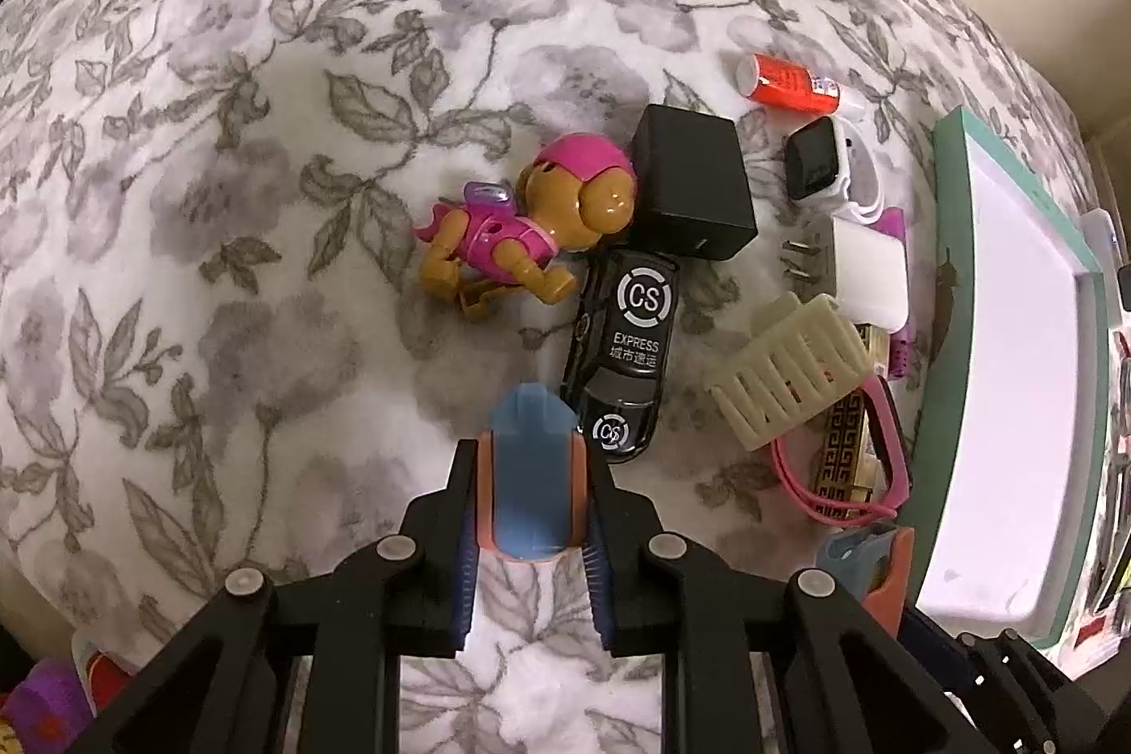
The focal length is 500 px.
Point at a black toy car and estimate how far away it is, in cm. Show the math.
Location: (625, 351)
Edge pixels: (571, 347), (667, 363)
Size in the image = √((667 - 571)² + (363 - 347)²) = 97 px
Physical size ≈ 3.1 cm
Depth = focal length × physical size / size in the image = 500 × 3.1 / 97 = 16.0 cm
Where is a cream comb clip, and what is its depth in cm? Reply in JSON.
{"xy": [787, 370], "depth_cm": 13.5}
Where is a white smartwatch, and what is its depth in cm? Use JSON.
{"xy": [835, 165], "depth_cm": 16.5}
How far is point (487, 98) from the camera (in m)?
0.192
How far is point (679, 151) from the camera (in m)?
0.162
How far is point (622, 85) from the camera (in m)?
0.198
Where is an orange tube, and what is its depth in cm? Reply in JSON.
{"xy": [787, 84], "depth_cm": 18.6}
